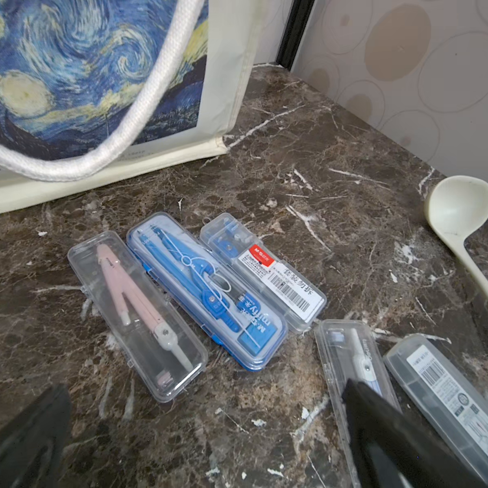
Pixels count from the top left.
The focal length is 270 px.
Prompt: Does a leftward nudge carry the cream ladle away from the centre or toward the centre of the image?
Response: Toward the centre

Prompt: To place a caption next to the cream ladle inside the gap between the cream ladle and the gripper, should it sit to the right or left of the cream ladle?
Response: Left

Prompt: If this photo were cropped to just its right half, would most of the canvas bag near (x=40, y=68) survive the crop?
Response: No

